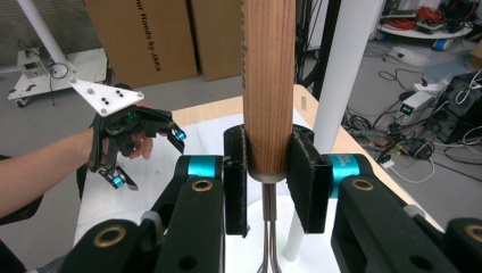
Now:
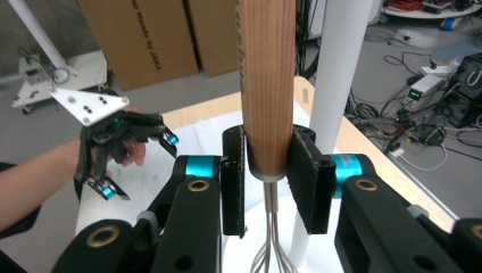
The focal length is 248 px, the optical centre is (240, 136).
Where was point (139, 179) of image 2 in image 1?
[142, 173]
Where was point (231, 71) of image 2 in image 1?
[230, 76]
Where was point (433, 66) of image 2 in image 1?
[424, 83]
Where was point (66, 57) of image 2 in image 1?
[66, 53]
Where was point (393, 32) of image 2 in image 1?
[388, 49]
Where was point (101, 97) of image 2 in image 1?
[118, 90]
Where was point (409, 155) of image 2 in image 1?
[399, 167]
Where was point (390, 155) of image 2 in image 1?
[381, 166]
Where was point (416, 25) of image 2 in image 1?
[410, 44]
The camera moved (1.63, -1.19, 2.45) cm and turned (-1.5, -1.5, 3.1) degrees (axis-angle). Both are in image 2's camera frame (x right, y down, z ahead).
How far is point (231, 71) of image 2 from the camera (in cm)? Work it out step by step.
Same point in image 1: (230, 76)
Lens distortion: small
With the camera's turn undone = (230, 76) rotated by (1.5, 1.5, -3.1) degrees = (233, 70)
Shift in x = 233 − 231 = 2 px, too small to triangulate
Depth ≈ 205.4 cm
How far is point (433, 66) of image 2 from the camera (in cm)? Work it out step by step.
Same point in image 1: (424, 83)
Lens distortion: small
With the camera's turn undone = (424, 83) rotated by (1.5, 1.5, -3.1) degrees = (432, 65)
Shift in x = 432 − 433 = -1 px, too small to triangulate
Depth ≈ 173.2 cm
